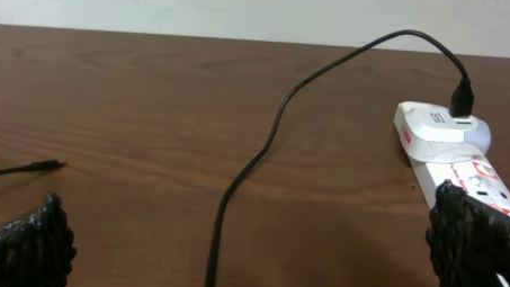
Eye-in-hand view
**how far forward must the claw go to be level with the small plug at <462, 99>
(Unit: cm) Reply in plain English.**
The small plug at <462, 99>: 22.7 centimeters.

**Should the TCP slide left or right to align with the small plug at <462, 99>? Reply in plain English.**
Right, as far as I can tell.

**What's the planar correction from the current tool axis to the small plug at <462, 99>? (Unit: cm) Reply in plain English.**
It's 19.7 centimeters to the right and 6.6 centimeters down.

